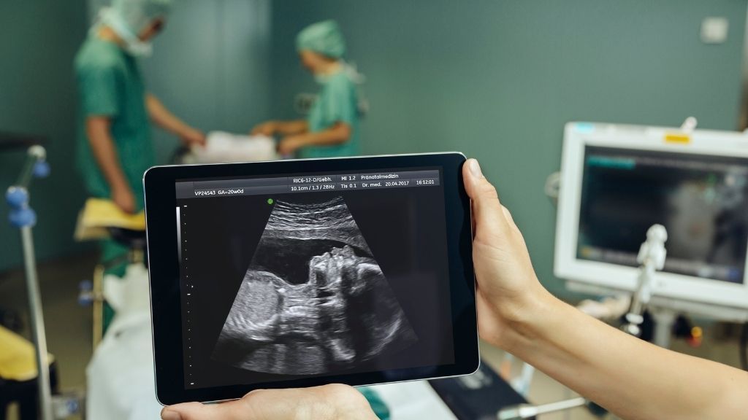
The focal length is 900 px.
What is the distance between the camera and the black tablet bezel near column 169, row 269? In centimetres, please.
around 66.3 centimetres
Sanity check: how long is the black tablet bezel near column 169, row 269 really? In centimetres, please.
around 23.8 centimetres
